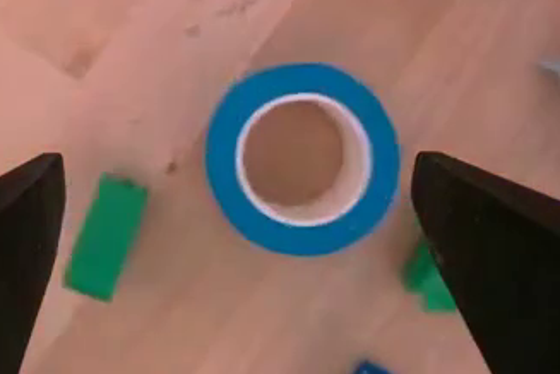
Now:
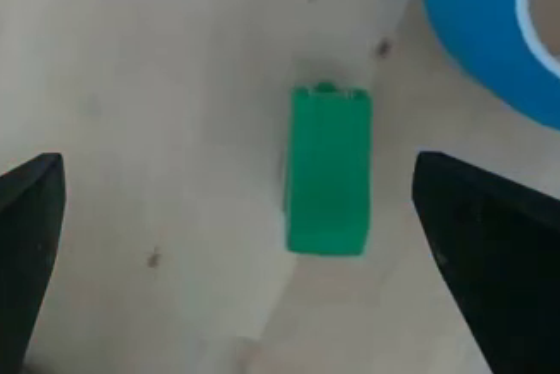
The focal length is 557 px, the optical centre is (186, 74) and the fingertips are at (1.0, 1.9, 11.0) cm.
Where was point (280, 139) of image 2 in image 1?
[88, 213]
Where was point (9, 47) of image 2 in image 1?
out of view
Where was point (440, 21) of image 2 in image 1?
[209, 158]
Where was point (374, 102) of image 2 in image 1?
[150, 198]
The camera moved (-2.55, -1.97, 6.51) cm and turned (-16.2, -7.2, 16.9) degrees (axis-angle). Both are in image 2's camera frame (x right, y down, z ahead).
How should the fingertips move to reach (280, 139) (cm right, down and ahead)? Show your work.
In image 1: (88, 213)
Lens distortion: small
With the camera's turn undone = (88, 213) rotated by (16.2, 7.2, -16.9) degrees = (180, 65)
Parallax in x = 180 − 280 = -100 px
Pixels from centre = 180 − 186 = -6 px
Depth = (focal length × move right − pixels from centre × move ahead) ÷ parallax = (557 × (-2.55) − (-6) × 6.51) ÷ (-100) = (-1420.35 − (-39.06)) ÷ (-100) = -1381.29 ÷ (-100) = 13.8 cm
Right of the camera = (x − centre x) × depth ÷ focal length = (280 − 186) × 13.8 ÷ 557 = 2.3 cm
Down from the camera = (y − centre y) × depth ÷ focal length = (139 − 74) × 13.8 ÷ 557 = 1.6 cm
From the fingertips = (right, down, depth) − fingertips = (2.3, 1.6, 13.8) − (1.0, 1.9, 11.0) = (1.3, -0.3, 2.8) cm
Between the fingers? no
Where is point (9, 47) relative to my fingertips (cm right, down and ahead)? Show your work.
In image 1: out of view, so can't triangulate
Depth ≈ 14.2 cm
Right of the camera = (x − centre x) × depth ÷ focal length = (9 − 186) × 14.2 ÷ 557 = -4.5 cm
Down from the camera = (y − centre y) × depth ÷ focal length = (47 − 74) × 14.2 ÷ 557 = -0.7 cm
From the fingertips = (right, down, depth) − fingertips = (-4.5, -0.7, 14.2) − (1.0, 1.9, 11.0) = (-5.5, -2.6, 3.2) cm
Between the fingers? no
